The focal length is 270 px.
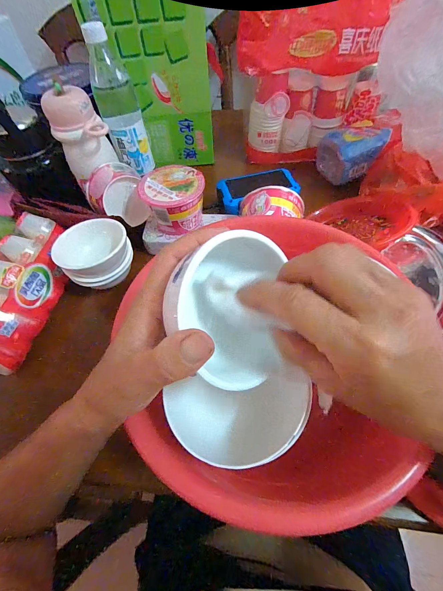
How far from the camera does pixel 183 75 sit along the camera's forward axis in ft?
1.540

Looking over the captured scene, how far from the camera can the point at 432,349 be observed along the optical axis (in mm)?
132

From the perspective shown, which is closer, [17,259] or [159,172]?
[17,259]

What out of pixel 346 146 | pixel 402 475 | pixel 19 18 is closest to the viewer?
pixel 402 475

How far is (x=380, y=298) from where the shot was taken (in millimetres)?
132

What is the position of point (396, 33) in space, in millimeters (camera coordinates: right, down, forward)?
(242, -361, 368)

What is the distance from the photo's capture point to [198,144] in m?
0.565

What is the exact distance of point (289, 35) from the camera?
0.426m

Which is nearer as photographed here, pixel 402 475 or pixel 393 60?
pixel 402 475

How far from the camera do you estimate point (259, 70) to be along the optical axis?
0.464 metres

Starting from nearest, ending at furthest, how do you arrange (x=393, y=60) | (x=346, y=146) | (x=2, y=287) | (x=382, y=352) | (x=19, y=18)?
(x=382, y=352) → (x=2, y=287) → (x=393, y=60) → (x=346, y=146) → (x=19, y=18)

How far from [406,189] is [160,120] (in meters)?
0.452

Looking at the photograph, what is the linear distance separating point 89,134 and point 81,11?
0.172 metres

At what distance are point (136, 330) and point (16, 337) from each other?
0.274m

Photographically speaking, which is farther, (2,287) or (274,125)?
(274,125)

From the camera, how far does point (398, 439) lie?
20.3 cm

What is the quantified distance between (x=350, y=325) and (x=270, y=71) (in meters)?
0.521

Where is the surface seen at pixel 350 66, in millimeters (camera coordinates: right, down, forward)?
(213, -378, 442)

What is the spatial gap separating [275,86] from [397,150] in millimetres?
238

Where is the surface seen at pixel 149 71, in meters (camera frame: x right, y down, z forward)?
(-0.123, -0.379, 0.453)

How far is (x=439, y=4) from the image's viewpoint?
1.076 feet

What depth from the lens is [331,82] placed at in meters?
0.492

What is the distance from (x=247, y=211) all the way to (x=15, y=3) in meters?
1.788
